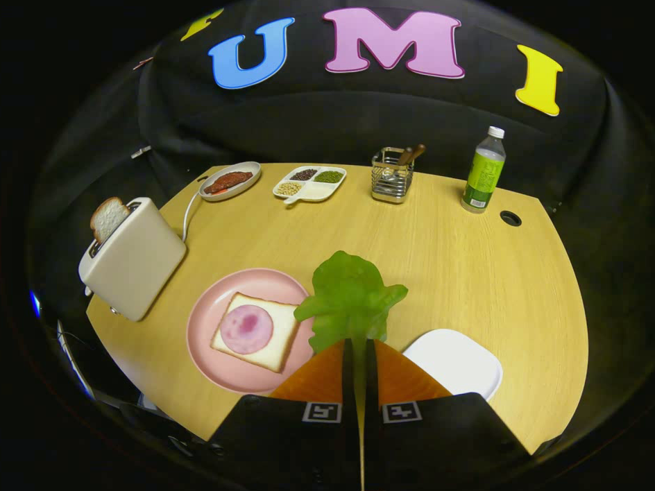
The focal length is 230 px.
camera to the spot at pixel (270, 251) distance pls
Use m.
0.41 m
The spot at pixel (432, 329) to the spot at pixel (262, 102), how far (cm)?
78 cm
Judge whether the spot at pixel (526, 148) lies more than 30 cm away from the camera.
Yes
